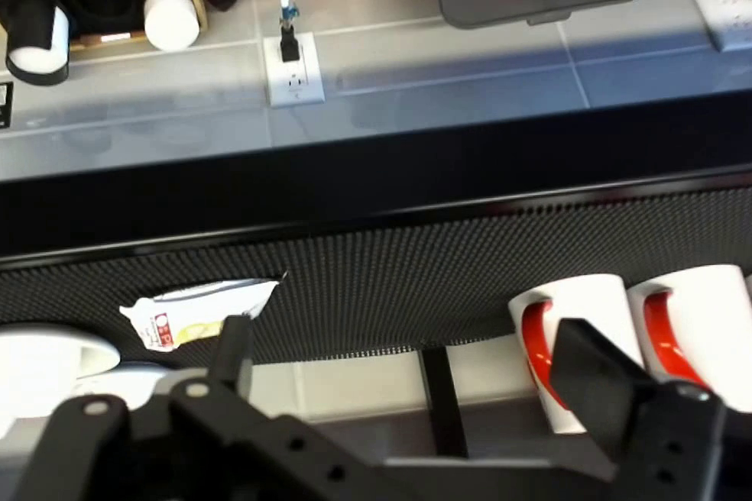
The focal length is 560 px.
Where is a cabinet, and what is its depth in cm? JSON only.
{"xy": [351, 283], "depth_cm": 37.1}
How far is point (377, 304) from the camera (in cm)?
42.3
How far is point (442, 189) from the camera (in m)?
0.29
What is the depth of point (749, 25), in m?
0.74
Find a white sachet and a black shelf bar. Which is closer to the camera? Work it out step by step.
White sachet: at (206, 305), depth ≈ 33.2 cm
Black shelf bar: at (290, 192), depth ≈ 28.9 cm
Depths: 28.9 < 33.2
Closer: black shelf bar
